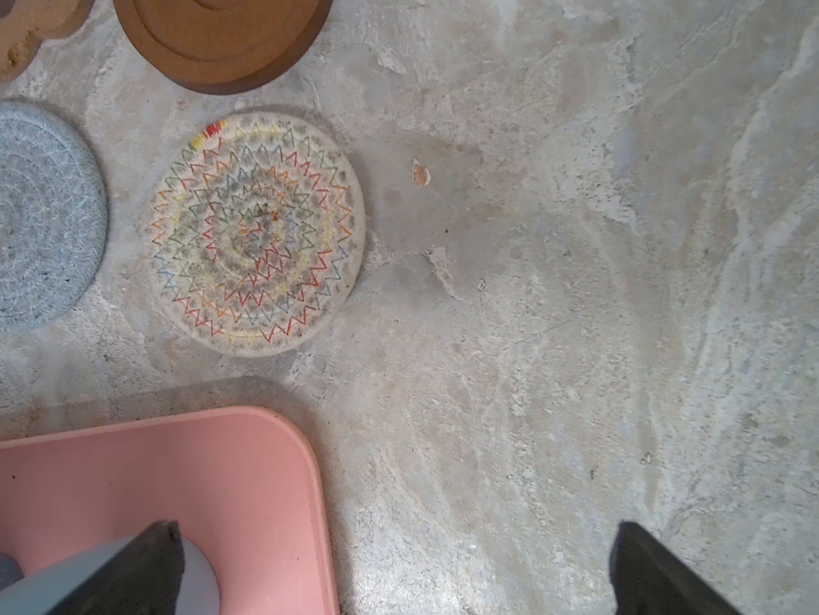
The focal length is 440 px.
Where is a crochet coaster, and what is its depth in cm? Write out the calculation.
Pixel: (257, 228)
Endpoints: (234, 115), (282, 350)
Span in the image = √((282 - 234)² + (350 - 115)²) = 240 px
Real span ≈ 10.5 cm
Distance = focal length · real span / span in the image = 440 · 10.5 / 240 = 19.2 cm
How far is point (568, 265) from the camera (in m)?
0.191
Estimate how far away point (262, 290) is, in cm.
20.4
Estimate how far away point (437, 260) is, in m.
0.199
